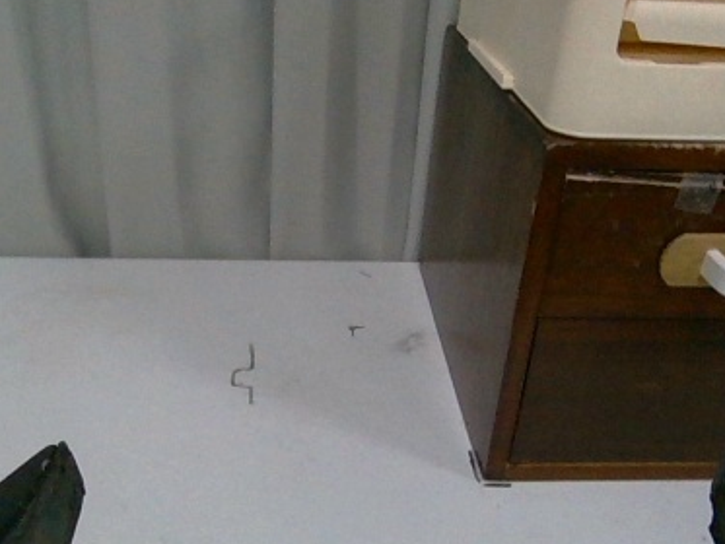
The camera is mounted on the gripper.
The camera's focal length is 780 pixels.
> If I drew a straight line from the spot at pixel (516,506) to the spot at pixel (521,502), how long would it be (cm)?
0.5cm.
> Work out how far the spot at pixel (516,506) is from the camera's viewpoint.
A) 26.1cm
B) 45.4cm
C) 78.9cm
B
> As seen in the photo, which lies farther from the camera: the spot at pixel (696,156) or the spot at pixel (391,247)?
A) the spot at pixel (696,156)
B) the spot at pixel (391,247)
B
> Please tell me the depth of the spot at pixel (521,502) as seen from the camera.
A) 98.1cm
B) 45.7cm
B
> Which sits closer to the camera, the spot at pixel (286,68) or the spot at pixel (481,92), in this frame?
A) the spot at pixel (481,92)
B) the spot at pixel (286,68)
A
